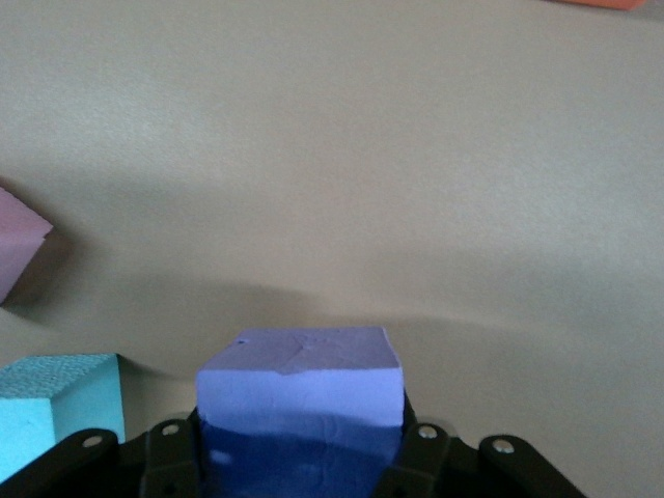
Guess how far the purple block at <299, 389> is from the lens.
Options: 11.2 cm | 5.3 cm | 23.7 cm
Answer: 11.2 cm
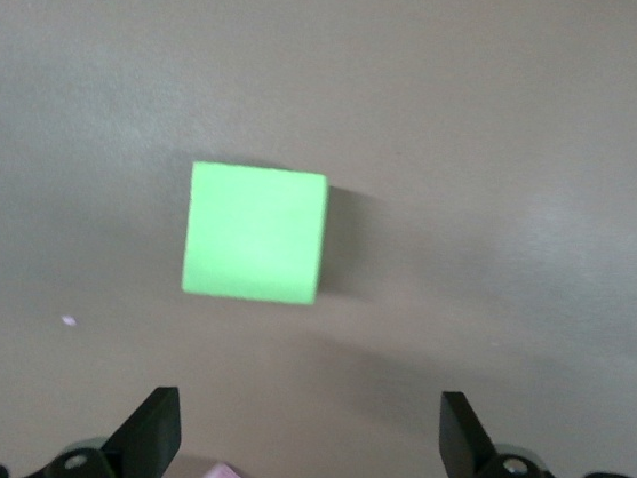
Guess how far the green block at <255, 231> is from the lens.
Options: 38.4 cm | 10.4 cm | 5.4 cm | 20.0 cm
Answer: 20.0 cm
